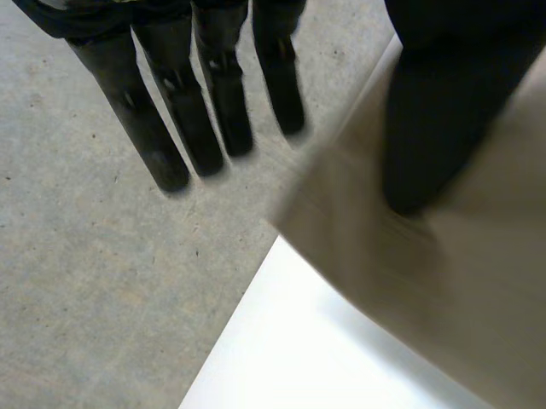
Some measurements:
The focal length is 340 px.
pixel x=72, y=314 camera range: 47.8 cm
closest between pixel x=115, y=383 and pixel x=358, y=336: pixel x=358, y=336
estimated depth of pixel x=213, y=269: 53.6 cm
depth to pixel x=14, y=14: 45.5 cm
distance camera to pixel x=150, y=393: 51.0 cm
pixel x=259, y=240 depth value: 55.7 cm
